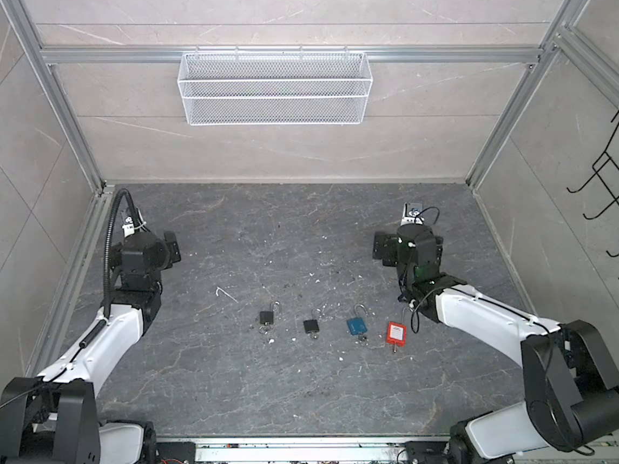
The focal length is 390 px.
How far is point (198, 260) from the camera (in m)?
1.058
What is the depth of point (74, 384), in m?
0.453
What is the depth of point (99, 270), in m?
1.037
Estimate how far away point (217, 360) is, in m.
0.881
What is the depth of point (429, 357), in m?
0.886
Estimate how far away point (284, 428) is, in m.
0.795
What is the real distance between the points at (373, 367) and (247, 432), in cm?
30.4
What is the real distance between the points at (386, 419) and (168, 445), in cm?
43.8
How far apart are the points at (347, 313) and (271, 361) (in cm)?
21.7
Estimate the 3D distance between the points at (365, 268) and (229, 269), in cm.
35.7
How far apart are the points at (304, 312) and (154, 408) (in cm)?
38.9
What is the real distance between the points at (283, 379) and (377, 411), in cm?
20.5
